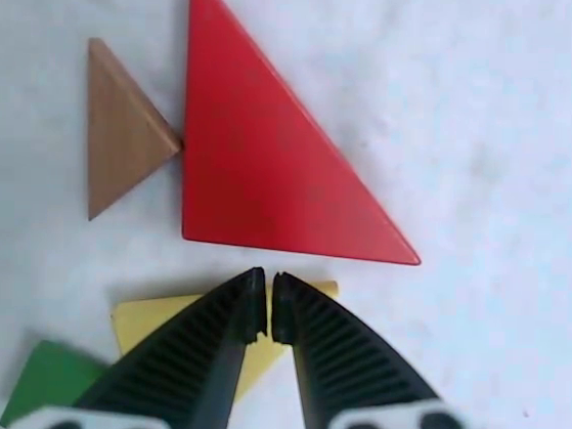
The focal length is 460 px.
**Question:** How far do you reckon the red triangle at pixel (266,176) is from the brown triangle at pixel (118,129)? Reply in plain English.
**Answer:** The direct distance between the red triangle at pixel (266,176) and the brown triangle at pixel (118,129) works out to 39 mm.

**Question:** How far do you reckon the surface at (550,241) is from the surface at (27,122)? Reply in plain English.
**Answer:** The direct distance between the surface at (550,241) and the surface at (27,122) works out to 145 mm.

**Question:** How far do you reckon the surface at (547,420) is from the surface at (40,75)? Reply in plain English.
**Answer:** The direct distance between the surface at (547,420) and the surface at (40,75) works out to 181 mm.

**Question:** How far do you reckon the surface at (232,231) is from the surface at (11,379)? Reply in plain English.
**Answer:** The direct distance between the surface at (232,231) and the surface at (11,379) works out to 96 mm.

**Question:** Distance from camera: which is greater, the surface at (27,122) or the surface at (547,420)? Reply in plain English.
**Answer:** Looking at the surface at (27,122) and the surface at (547,420), the one further back is the surface at (547,420).

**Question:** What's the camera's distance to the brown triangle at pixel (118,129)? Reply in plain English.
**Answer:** Along the camera's viewing axis, the brown triangle at pixel (118,129) is 115 mm out.

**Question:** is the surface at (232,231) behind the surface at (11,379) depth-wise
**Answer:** no

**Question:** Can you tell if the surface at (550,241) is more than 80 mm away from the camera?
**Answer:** yes

